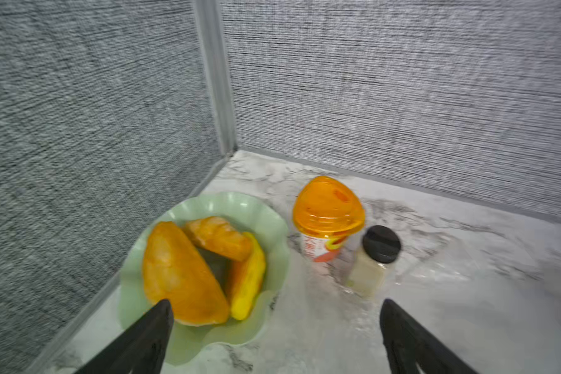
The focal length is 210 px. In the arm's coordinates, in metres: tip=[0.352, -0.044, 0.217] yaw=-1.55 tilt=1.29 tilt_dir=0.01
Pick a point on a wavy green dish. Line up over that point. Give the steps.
Wavy green dish: at (225, 200)
Where the gripper would land: below the picture
Error right in the picture ≈ -0.074 m
Error up in the picture ≈ 0.218 m
Picture right, in the arm's axes = (cos(yaw), sin(yaw)) = (cos(-1.55), sin(-1.55)) = (0.021, -1.000)
Picture up, in the arm's axes = (-sin(yaw), cos(yaw)) = (1.000, 0.021)
Move = error right × picture right + error up × picture up = -0.074 × (0.021, -1.000) + 0.218 × (1.000, 0.021) = (0.216, 0.079) m
New position = tip + move = (0.352, -0.044) + (0.216, 0.079) = (0.568, 0.035) m
Distance to move = √(0.216² + 0.079²) = 0.230 m
Already lined up (within 0.02 m)? 0.230 ≥ 0.02, so no
